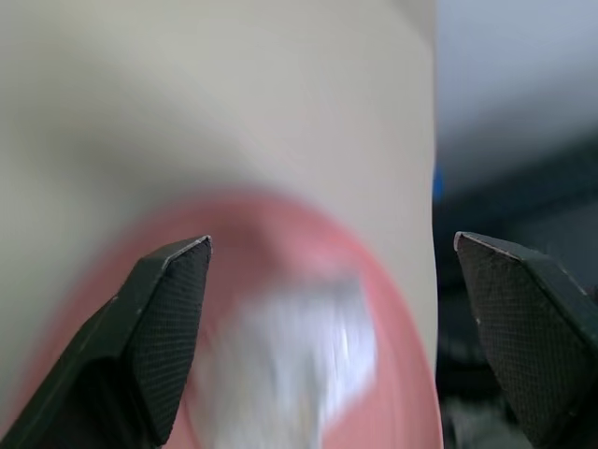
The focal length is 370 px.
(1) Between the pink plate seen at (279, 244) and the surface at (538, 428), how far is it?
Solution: 12.8 centimetres.
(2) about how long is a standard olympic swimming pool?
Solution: 50 meters
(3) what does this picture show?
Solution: it's a blurry close-up of a round pink dish-like thing with something whitish in it, on a pale surface between two dark gripper fingers.
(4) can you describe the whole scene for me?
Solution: a pale surface fills much of the view, with a pink rounded object holding something white and crumpled-looking near the bottom. dark textured gripper fingers come in from both sides. past the surface's edge on the right it's mostly dark and out of focus, with a small spot of blue.
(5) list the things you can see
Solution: pink dish-like object, whitish item, pale surface, two gripper fingers
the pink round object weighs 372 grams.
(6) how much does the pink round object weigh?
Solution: 372 grams
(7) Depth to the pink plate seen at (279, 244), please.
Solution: 18.2 centimetres.
